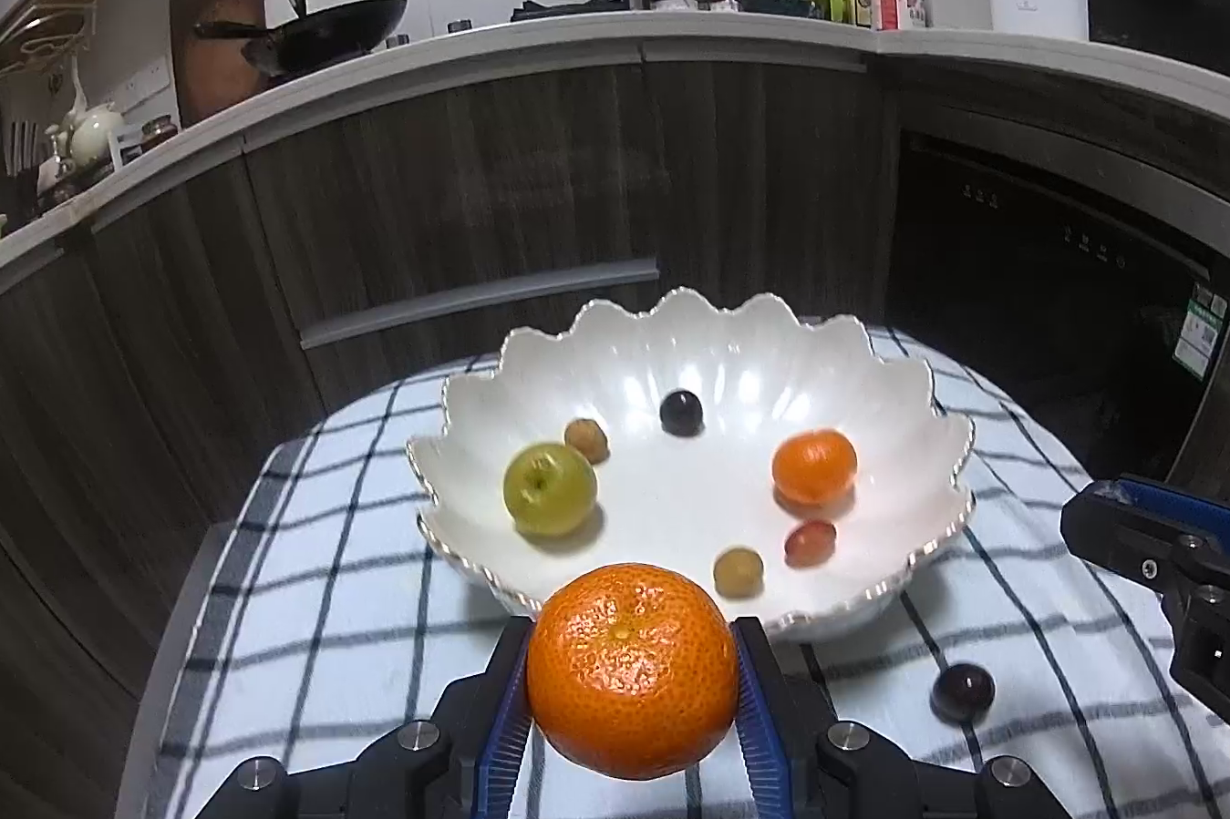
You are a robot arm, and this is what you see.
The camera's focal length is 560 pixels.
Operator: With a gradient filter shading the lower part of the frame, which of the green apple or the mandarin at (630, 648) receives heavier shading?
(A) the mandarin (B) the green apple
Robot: (A) the mandarin
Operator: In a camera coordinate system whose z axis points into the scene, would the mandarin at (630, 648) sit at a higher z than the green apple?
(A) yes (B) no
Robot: (B) no
